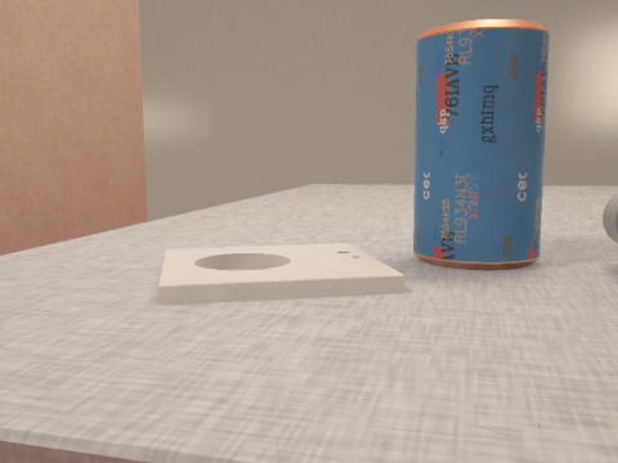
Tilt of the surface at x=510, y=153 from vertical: 0°
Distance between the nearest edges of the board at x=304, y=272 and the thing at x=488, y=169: 31 mm
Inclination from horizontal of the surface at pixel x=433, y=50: 90°
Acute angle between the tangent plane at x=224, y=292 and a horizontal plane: 90°
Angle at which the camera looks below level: 8°
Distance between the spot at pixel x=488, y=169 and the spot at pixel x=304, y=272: 107 mm
